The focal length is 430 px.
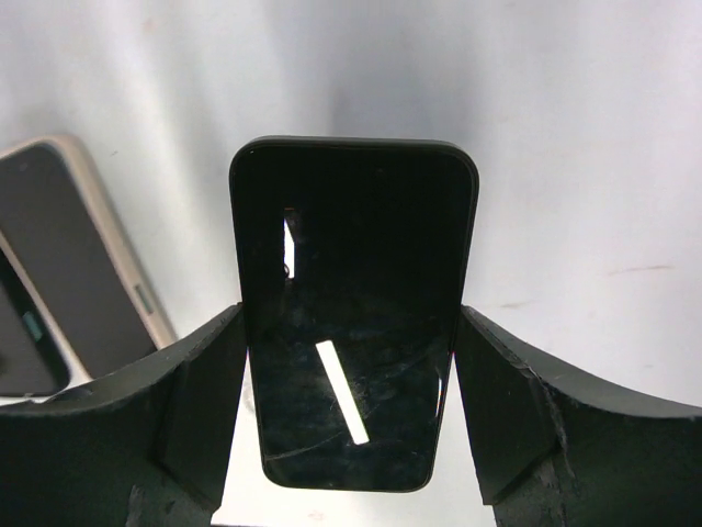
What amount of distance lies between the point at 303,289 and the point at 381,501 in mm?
201

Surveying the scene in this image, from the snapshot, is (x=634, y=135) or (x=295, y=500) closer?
(x=634, y=135)

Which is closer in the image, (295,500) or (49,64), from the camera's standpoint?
(49,64)

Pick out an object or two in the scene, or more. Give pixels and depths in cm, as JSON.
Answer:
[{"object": "phone", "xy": [353, 329], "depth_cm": 14.4}]

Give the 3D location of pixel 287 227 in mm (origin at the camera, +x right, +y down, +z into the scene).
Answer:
(-21, -12, 131)

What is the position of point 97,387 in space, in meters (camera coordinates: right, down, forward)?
(-0.050, 0.023, 0.081)

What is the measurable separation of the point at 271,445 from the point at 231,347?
6.3 centimetres

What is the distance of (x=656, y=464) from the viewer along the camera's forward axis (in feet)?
0.174

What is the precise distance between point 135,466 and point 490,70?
17.5cm

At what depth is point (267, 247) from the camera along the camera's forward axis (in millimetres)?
134

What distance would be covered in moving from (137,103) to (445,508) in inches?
11.37

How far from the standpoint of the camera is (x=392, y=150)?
0.120 m

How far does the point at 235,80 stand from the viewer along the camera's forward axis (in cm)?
19.6

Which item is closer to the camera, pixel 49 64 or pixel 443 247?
pixel 443 247

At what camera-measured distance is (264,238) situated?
0.132 m

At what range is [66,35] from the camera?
0.207 m

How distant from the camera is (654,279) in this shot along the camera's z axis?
0.609 ft

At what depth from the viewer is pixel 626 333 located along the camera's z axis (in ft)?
0.647
